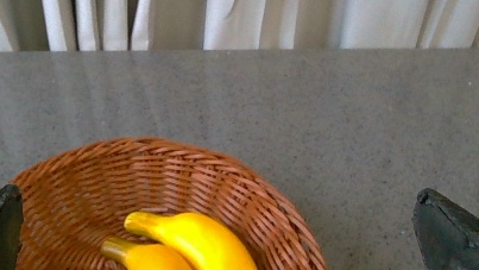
Q: to point at the wicker basket at (x=287, y=233) how must the gripper move in left right and up down
(a) left: 6.2 centimetres / up: 16.5 centimetres
(b) left: 6.2 centimetres / down: 16.5 centimetres
(c) right: 6.2 centimetres / down: 16.5 centimetres
(d) right: 6.2 centimetres / up: 16.5 centimetres
A: c
Q: Compute the distance along the gripper's forward axis from the finger tips to the wicker basket at (x=287, y=233).
(a) 9.7 centimetres
(b) 33.6 centimetres
(c) 14.7 centimetres
(d) 22.3 centimetres
A: c
